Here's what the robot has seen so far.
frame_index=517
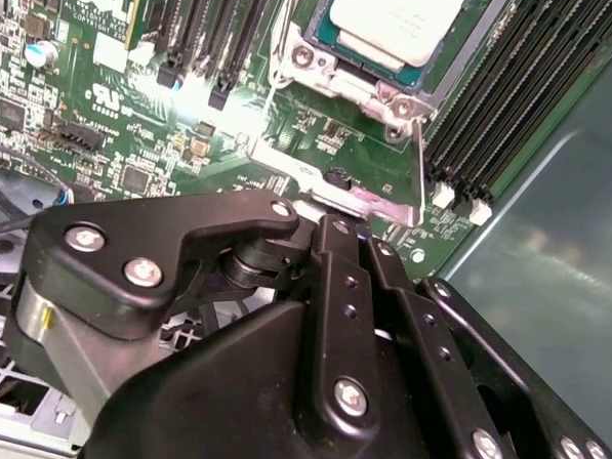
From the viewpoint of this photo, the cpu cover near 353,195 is 0.153 metres away.
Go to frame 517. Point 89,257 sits 0.067 metres from the camera.
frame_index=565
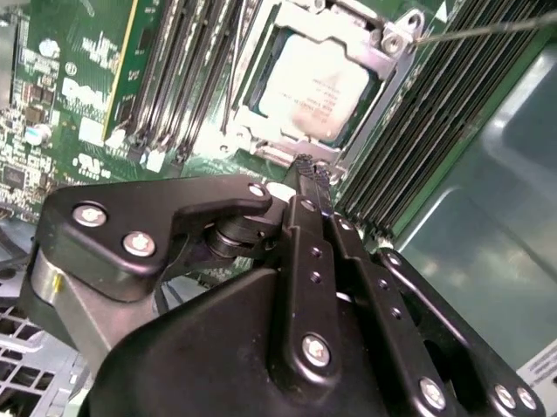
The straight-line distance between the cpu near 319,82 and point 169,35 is 0.071 metres.
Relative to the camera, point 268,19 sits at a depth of 0.155 metres.
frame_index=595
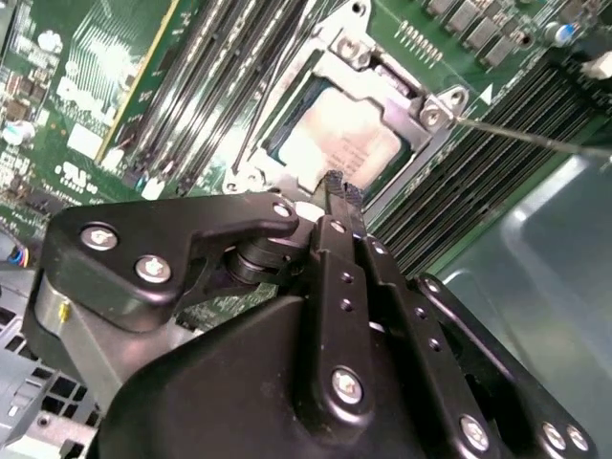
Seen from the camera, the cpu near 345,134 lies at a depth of 0.164 metres.
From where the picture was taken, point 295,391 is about 0.064 metres away.
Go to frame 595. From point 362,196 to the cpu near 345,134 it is 0.031 metres.
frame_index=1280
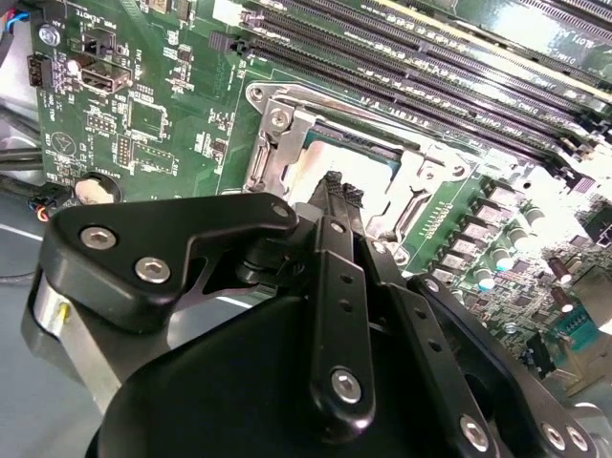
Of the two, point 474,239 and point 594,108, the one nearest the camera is point 594,108.
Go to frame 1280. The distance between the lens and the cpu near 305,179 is 0.172 metres.
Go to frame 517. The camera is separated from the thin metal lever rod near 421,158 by 0.178 metres.
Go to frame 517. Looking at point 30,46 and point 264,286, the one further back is point 30,46.
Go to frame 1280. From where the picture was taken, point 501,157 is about 0.163 metres away.
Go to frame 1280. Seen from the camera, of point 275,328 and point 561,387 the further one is point 561,387.
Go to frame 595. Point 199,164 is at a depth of 0.176 metres.
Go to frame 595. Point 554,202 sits 0.177 metres from the camera.
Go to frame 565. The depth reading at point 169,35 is 0.155 metres.
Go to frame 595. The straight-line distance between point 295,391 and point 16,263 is 0.186 metres.
